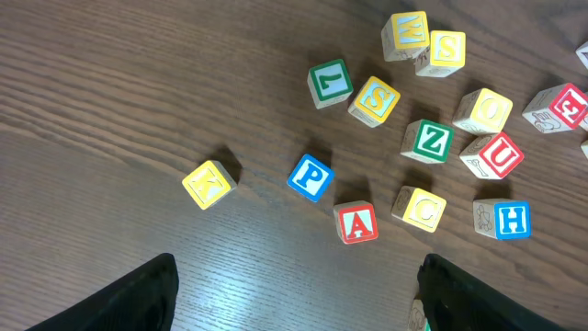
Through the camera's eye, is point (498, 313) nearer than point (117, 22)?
Yes

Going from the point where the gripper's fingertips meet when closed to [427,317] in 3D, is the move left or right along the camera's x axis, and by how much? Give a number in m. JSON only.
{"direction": "right", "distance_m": 0.040}

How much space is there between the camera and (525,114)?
10.90 inches

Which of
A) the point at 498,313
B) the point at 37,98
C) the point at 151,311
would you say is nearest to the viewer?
the point at 498,313

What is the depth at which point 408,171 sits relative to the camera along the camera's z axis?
0.279m

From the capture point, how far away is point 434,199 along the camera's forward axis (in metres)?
0.248

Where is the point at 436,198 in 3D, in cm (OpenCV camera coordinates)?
(11.7, 2.7, 24.8)

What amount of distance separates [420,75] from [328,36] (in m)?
0.094

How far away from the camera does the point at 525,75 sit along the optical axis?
0.928 feet

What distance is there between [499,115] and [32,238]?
1.402ft

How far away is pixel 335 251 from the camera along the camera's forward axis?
0.906ft

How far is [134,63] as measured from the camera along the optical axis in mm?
274

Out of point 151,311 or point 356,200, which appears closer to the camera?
point 151,311

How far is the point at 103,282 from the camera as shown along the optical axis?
0.887ft

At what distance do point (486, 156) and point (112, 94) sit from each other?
336 millimetres

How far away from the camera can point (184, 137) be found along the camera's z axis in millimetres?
274

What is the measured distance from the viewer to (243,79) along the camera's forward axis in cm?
27.7

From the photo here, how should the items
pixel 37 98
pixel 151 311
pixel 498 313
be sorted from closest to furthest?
pixel 498 313
pixel 151 311
pixel 37 98

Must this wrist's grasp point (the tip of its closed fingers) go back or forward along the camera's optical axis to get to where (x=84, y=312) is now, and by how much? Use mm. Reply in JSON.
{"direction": "back", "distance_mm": 33}

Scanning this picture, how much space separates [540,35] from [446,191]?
176 millimetres

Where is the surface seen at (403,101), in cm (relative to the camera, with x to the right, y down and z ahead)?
(10.1, -6.0, 28.0)

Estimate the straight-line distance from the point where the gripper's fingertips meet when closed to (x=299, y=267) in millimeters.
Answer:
189

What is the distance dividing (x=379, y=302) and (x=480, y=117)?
187 millimetres

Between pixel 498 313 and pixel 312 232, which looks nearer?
pixel 498 313

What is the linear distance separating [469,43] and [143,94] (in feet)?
1.019

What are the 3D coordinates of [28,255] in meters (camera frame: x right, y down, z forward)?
(-0.244, 0.081, 0.269)

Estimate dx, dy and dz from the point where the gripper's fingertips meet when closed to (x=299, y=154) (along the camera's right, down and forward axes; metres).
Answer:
(0.004, -0.044, 0.181)
